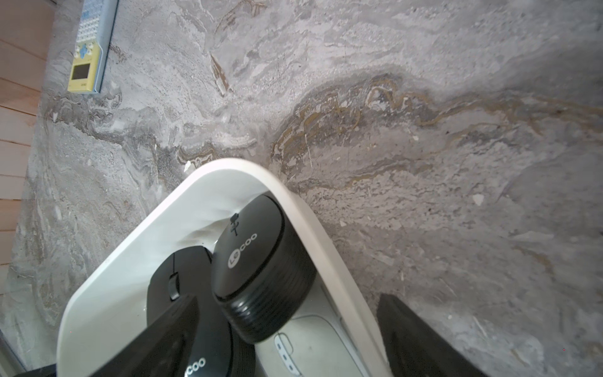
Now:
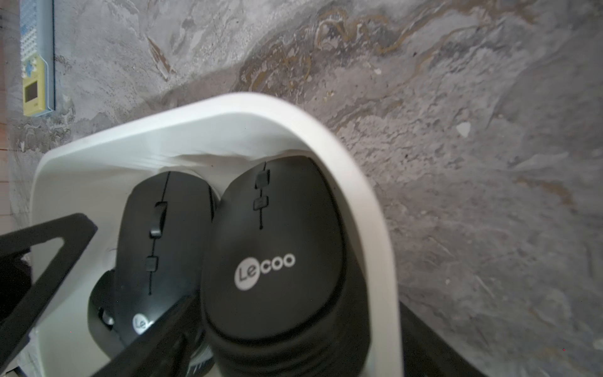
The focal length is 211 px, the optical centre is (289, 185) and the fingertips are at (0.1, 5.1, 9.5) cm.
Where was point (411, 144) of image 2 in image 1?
[435, 201]
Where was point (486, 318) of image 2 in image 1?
[477, 351]
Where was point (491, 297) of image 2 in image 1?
[483, 335]
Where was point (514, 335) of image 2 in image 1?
[498, 368]
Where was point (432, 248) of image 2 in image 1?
[441, 288]
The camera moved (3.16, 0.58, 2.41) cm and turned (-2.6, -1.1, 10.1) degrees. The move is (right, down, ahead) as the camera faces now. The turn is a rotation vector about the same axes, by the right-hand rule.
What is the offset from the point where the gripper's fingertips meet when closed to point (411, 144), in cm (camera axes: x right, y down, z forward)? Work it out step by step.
In image 1: (435, 201)
Lens distortion: small
Corrected for the turn = (435, 201) rotated by (2.6, 1.1, -10.1) degrees = (441, 165)
Shift in x = 441 − 411 = 30 px
Pixels from centre = 441 − 289 = 152 px
Depth = (focal length × move right − pixels from centre × move ahead) / shift = (211 × 3.16 − 152 × 2.41) / 30 = (666.76 − 366.32) / 30 = 300.44 / 30 = 10.0 cm
Right of the camera = (x − centre x) × depth / focal length = (411 − 289) × 10.0 / 211 = 5.8 cm
Down from the camera = (y − centre y) × depth / focal length = (144 − 185) × 10.0 / 211 = -1.9 cm
From the fingertips = (right, down, depth) − fingertips = (5.8, -1.9, 10.0) − (0.1, 5.1, 9.5) = (5.7, -7.0, 0.5) cm
Between the fingers? no
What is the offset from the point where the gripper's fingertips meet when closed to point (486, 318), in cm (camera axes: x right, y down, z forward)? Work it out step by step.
In image 1: (477, 351)
Lens distortion: small, but non-square pixels can throw off triangulation
Depth by eye ≈ 9.0 cm
Right of the camera ≈ 8.5 cm
Down from the camera ≈ 5.3 cm
From the fingertips = (right, down, depth) − fingertips = (8.5, 5.3, 9.0) − (0.1, 5.1, 9.5) = (8.4, 0.2, -0.5) cm
Between the fingers? no
